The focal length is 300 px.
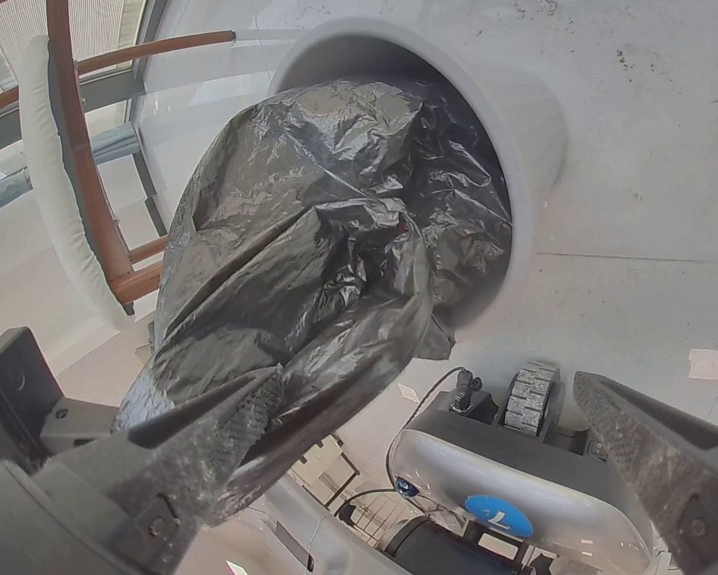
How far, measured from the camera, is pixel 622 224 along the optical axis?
24.9cm

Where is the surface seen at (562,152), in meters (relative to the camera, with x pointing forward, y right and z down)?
(0.262, 0.222, -0.145)

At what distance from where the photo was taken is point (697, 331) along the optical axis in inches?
8.97

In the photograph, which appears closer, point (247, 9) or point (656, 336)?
point (656, 336)

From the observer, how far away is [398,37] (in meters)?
0.110

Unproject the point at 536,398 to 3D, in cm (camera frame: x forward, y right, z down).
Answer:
(38.7, 24.8, 17.2)

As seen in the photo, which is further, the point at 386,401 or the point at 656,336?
the point at 386,401

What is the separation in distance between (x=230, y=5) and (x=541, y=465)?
3.684ft

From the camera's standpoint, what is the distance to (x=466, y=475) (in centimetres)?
36.8

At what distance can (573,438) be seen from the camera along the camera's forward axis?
0.378 meters

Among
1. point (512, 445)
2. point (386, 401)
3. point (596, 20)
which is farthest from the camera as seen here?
point (386, 401)

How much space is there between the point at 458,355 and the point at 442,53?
1.856 feet

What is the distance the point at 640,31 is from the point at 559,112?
0.419ft

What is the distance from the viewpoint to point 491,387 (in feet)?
1.861

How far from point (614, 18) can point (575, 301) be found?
35.0 centimetres

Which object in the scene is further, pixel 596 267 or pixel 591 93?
pixel 596 267

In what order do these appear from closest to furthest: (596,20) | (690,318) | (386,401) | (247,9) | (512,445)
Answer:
1. (596,20)
2. (690,318)
3. (512,445)
4. (247,9)
5. (386,401)

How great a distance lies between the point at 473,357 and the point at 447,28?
0.552m

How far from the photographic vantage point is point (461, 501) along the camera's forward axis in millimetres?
384

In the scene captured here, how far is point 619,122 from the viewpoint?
0.205m

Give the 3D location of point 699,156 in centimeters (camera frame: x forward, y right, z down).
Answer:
(15.4, 32.5, -11.3)

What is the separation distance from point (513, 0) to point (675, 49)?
0.189m

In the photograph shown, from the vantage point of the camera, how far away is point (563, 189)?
11.25 inches
